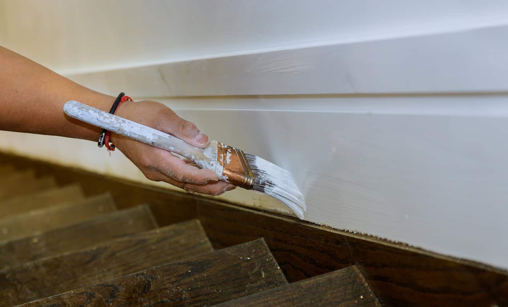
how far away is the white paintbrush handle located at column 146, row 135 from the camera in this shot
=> 73.1 centimetres
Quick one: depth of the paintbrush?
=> 75.3 centimetres
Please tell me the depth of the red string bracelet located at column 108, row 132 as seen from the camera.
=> 79.8 centimetres
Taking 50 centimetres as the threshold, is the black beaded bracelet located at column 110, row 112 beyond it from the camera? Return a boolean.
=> true
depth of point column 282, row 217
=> 82.4 centimetres
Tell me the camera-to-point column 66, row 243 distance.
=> 111.2 centimetres
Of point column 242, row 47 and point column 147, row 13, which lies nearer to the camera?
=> point column 242, row 47
